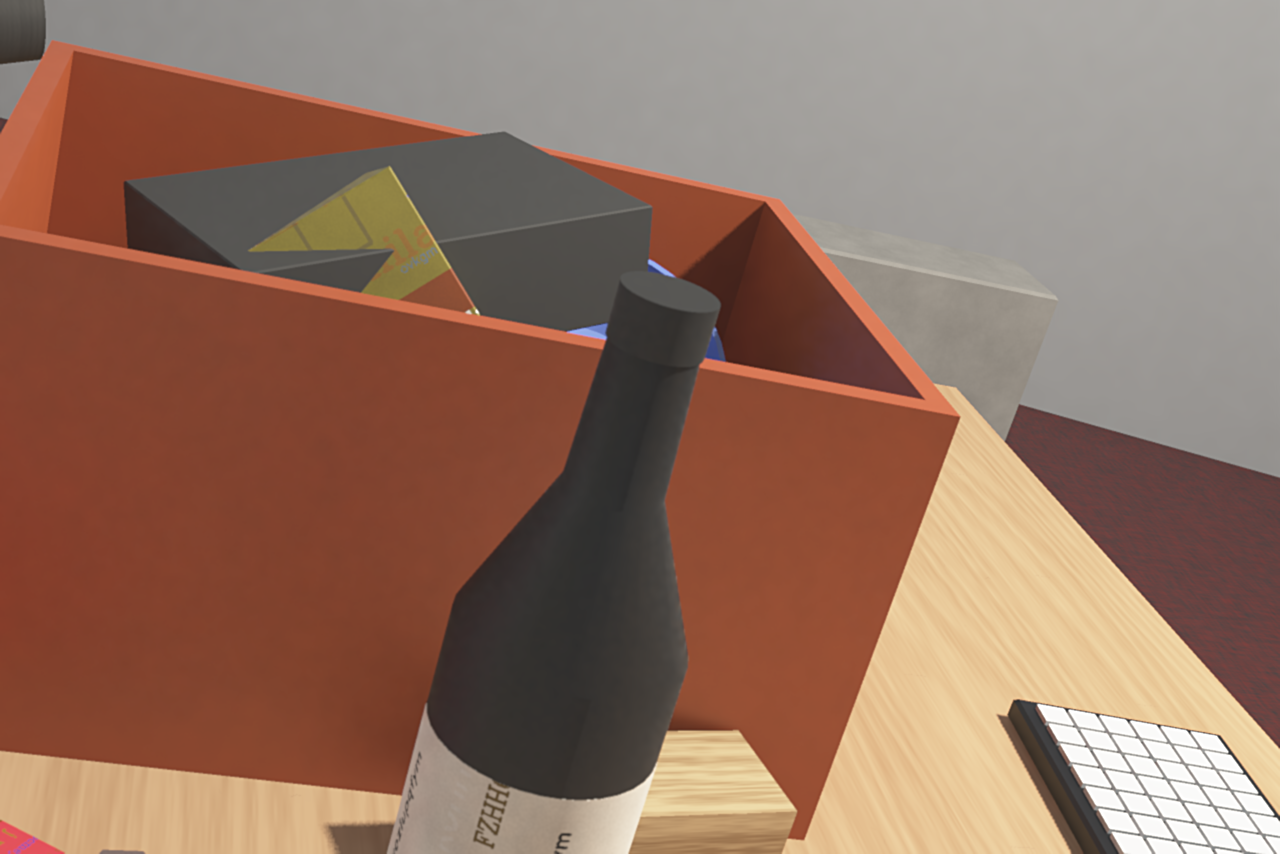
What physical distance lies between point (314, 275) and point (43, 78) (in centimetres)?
20.7

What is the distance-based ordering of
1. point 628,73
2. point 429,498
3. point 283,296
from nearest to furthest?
point 283,296
point 429,498
point 628,73

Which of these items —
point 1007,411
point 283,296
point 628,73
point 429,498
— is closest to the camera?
point 283,296

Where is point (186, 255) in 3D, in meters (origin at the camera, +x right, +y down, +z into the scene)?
(-0.193, -0.073, 0.740)

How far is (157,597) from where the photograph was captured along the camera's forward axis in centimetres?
69.3

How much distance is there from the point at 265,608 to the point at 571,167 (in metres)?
0.27

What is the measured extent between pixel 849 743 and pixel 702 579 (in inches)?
8.14

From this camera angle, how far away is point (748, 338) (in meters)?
0.97

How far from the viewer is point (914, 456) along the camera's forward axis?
2.391 feet

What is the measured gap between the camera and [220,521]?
0.68m

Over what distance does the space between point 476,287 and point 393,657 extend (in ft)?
0.54

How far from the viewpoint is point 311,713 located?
72.8cm

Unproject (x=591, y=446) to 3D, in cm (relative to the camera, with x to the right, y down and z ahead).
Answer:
(-1.4, 0.6, 50.5)

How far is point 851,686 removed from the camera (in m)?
0.77

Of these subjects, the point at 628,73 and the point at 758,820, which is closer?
the point at 758,820

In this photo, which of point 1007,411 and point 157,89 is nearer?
point 157,89

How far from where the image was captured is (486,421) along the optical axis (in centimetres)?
68.6

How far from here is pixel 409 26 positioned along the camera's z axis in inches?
153.34

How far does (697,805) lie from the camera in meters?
0.71

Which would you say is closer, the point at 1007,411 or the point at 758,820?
the point at 758,820

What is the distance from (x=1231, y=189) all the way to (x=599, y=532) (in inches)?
145.57

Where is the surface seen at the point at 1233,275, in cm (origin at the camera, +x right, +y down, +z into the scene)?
(136.0, -34.7, 397.7)

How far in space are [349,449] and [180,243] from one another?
136mm
